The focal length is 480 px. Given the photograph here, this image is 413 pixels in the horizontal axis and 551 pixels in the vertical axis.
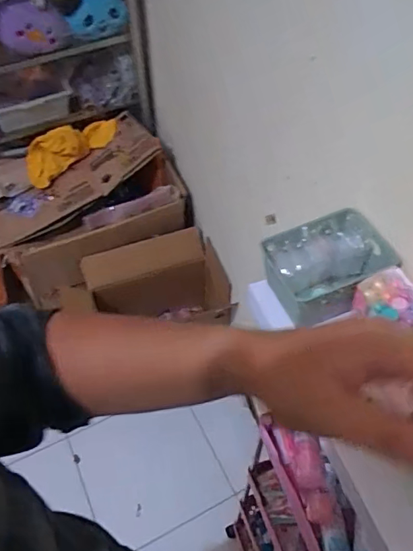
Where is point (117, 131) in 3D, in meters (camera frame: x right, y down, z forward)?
(-0.276, -0.444, 1.484)

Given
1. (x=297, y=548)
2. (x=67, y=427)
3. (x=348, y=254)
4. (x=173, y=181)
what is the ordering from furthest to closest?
(x=173, y=181) → (x=297, y=548) → (x=348, y=254) → (x=67, y=427)

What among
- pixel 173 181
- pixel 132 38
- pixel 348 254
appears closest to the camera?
pixel 348 254

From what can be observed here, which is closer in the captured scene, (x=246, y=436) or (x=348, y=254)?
(x=348, y=254)

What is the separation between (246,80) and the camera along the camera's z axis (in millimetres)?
1446

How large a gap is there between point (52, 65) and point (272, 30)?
24.04 inches

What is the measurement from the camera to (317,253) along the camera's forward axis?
0.612 m

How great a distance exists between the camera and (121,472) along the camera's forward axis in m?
1.454

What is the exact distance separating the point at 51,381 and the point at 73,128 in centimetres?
121.6

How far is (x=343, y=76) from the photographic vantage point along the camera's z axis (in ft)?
4.366

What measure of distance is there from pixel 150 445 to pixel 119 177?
2.732ft

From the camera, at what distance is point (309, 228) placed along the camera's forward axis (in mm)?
628

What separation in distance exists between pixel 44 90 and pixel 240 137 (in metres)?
0.661

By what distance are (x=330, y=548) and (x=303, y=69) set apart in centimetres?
117.7

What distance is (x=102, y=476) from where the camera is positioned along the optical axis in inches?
56.88

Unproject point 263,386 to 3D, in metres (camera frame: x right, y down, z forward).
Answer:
(0.036, 0.070, 0.305)

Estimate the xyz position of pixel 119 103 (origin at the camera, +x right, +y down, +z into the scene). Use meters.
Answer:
(-0.288, -0.564, 1.579)

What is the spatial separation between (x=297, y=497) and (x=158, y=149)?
1117 mm

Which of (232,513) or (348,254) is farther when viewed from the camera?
(232,513)

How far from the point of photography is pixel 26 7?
1.159 m

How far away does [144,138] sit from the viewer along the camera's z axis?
1.482 metres

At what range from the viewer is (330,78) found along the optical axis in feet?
4.371

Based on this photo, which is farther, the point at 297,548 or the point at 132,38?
the point at 132,38
